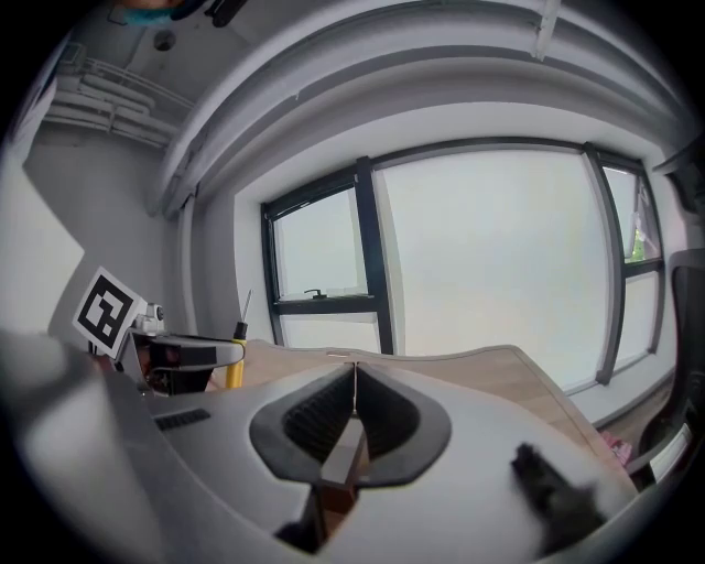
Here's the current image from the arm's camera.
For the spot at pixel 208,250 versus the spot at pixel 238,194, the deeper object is the spot at pixel 208,250.
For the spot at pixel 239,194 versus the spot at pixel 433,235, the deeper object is the spot at pixel 239,194.
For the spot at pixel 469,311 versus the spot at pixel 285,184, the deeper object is the spot at pixel 285,184.
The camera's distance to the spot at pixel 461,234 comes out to 32.3 inches.
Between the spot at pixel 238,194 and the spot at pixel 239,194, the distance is 0.4 inches.
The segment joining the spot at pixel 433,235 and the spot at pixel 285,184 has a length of 42.4 inches.
